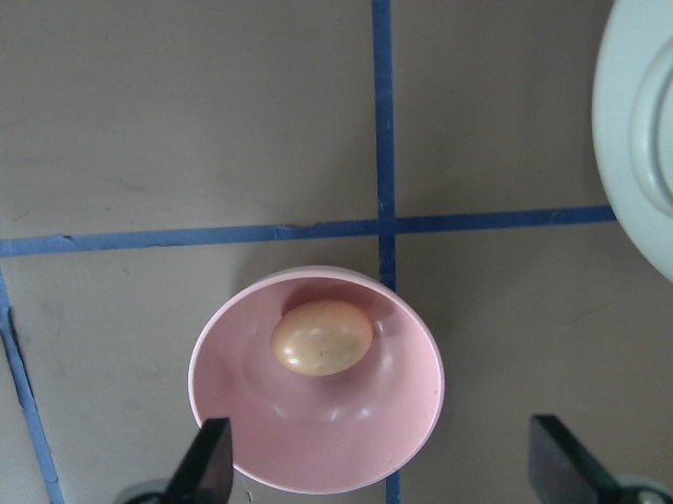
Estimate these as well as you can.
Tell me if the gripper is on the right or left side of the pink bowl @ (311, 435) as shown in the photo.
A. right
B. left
A.
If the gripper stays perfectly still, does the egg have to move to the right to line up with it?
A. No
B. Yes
B.
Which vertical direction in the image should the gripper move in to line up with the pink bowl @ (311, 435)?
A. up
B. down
B.
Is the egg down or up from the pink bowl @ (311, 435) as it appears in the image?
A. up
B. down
A.
